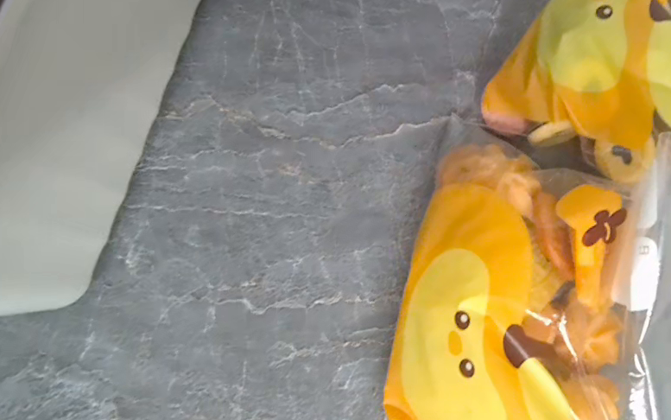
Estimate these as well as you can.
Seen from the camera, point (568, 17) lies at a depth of 26.1cm.
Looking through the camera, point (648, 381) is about 21.9cm away.
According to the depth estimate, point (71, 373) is 30.5cm from the camera.
